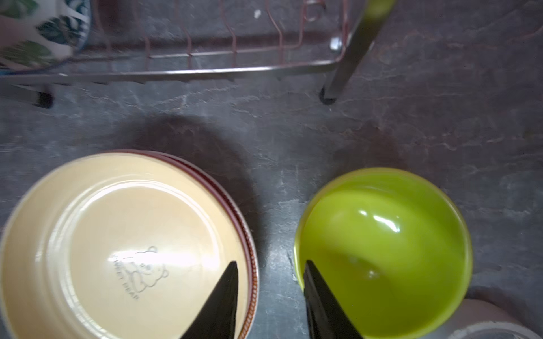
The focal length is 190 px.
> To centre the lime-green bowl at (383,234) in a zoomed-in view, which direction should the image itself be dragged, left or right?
left
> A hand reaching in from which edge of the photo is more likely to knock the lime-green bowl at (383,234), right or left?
right
